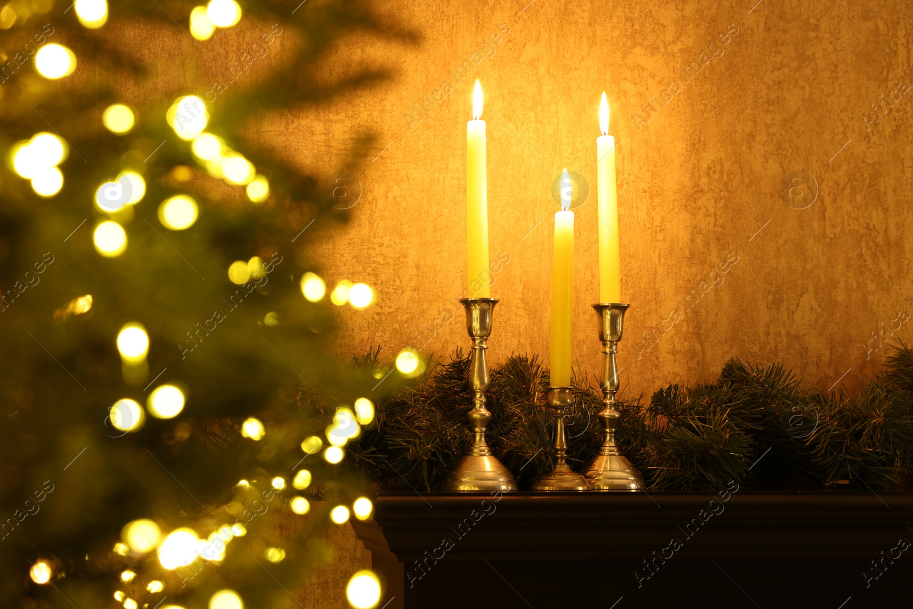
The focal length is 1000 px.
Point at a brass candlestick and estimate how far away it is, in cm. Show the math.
Pixel: (479, 415)
Edge pixels: (479, 298), (480, 488)
Size in pixels = sqrt((480 - 479)^2 + (488 - 298)^2) = 190 px
True size: about 20.9 cm
Distance = focal length * true size / size in pixels = 1000 * 20.9 / 190 = 110.0 cm
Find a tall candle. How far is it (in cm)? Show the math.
Pixel: (477, 202)
Edge pixels: (477, 80), (479, 296)
Size in pixels = sqrt((479 - 477)^2 + (296 - 80)^2) = 216 px
True size: about 23.6 cm
Distance = focal length * true size / size in pixels = 1000 * 23.6 / 216 = 109.3 cm
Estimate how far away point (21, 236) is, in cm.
72.8
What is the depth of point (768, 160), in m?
1.415
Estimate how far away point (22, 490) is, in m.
0.713
